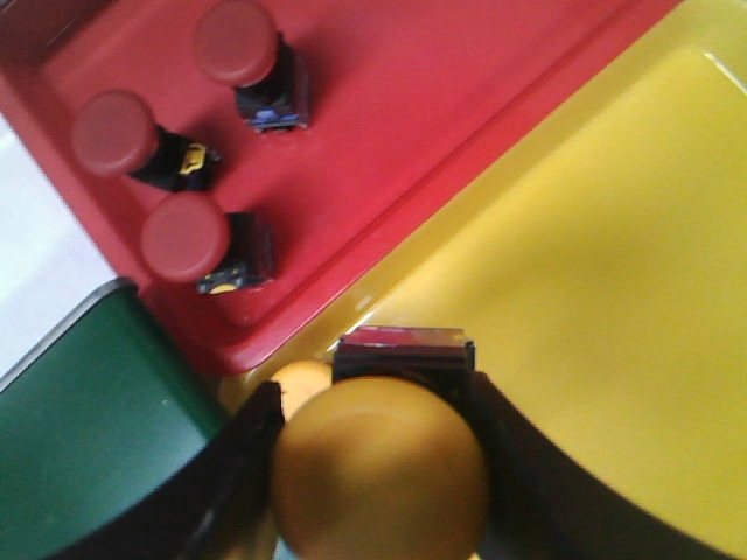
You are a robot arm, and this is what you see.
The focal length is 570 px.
Input: Give the depth of the red button at (x=184, y=238) relative to the camera. Tell me briefly.
Output: Roughly 9.6 inches.
Input: Give the depth of the yellow plastic tray at (x=587, y=261) relative to the camera. Tell me briefly.
Output: Roughly 11.5 inches.
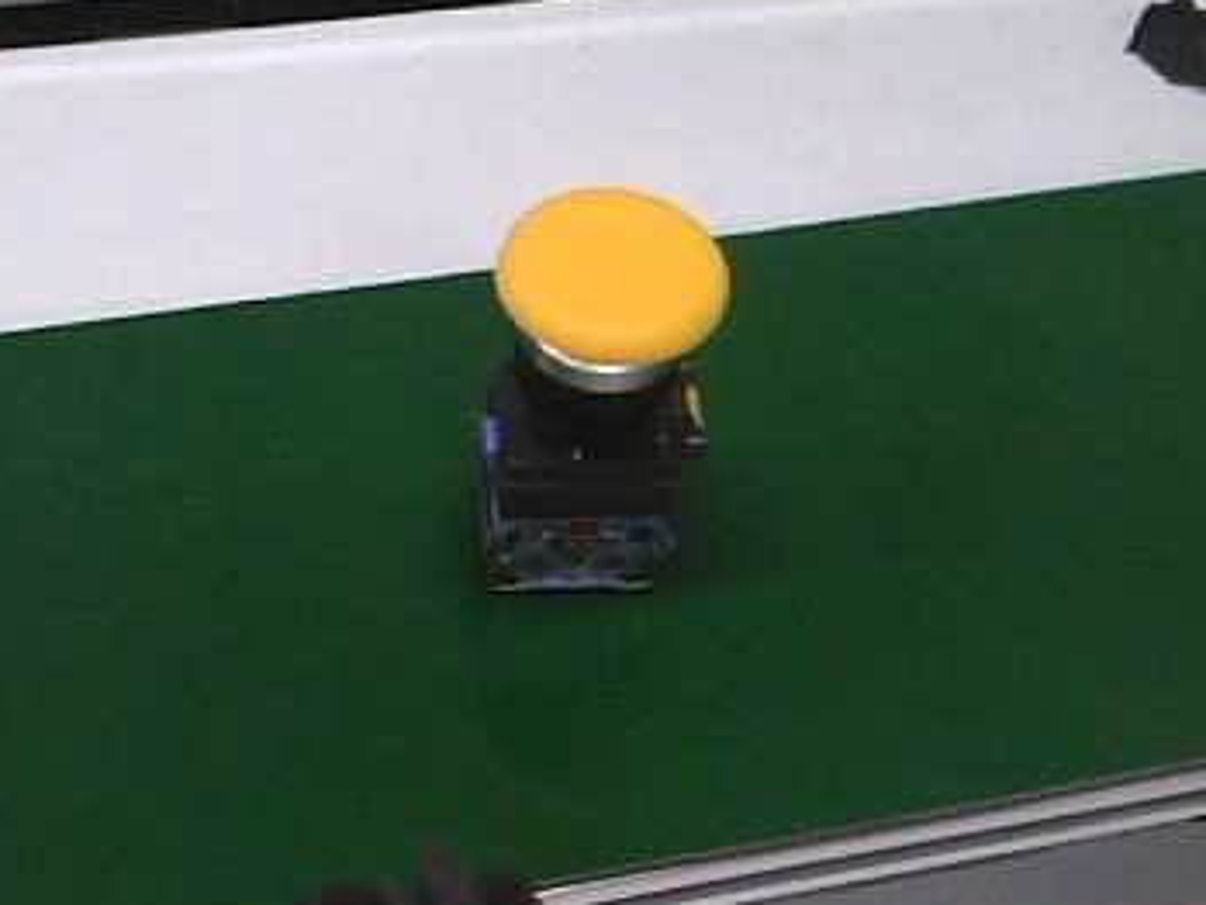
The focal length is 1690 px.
Input: Give the depth of the yellow dome-capped push button relative to the camera. Tell me briefly.
Output: Roughly 10.5 inches.
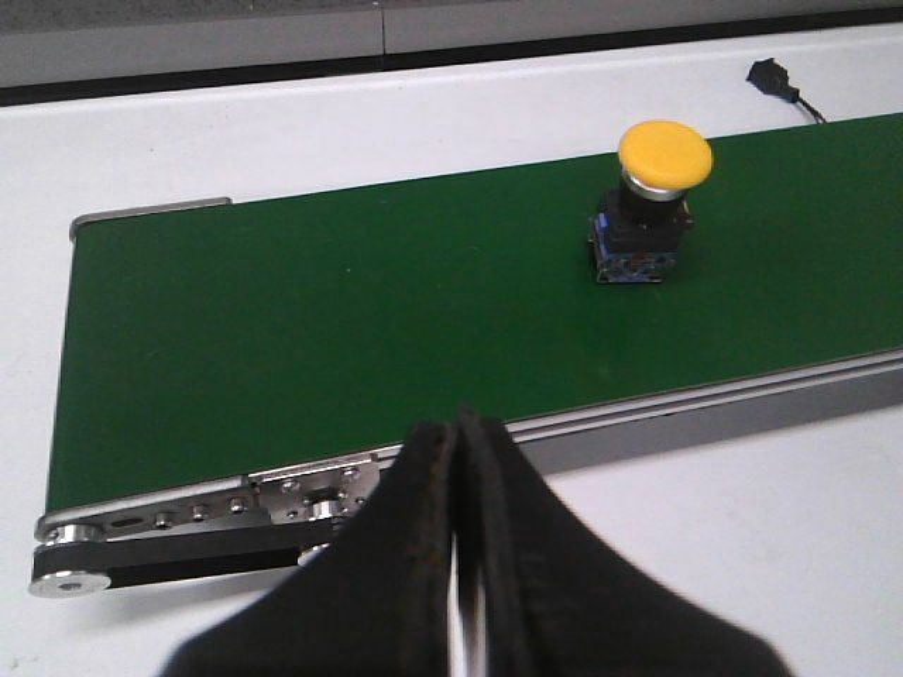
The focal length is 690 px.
Input: Give the depth of the black plug relative to the camera. Tell me briefly.
Output: Roughly 20.6 inches.
